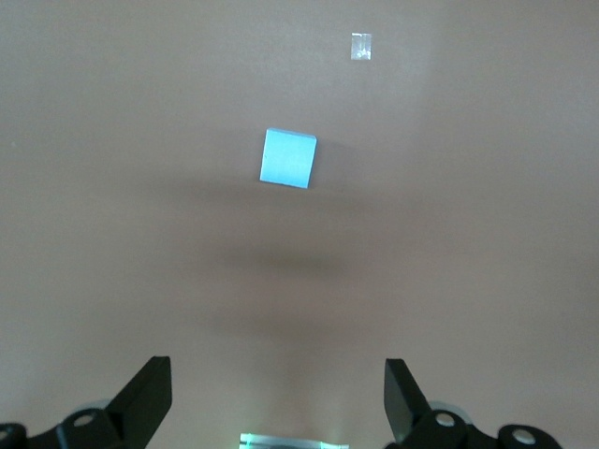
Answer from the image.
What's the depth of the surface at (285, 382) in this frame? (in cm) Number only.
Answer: 59.2
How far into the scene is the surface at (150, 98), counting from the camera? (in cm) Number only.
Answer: 45.4
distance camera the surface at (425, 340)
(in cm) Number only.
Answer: 56.8
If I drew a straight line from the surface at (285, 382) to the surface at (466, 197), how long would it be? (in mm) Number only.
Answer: 399
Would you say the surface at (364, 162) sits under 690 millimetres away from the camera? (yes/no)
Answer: Yes
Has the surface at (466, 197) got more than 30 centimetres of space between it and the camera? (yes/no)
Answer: Yes
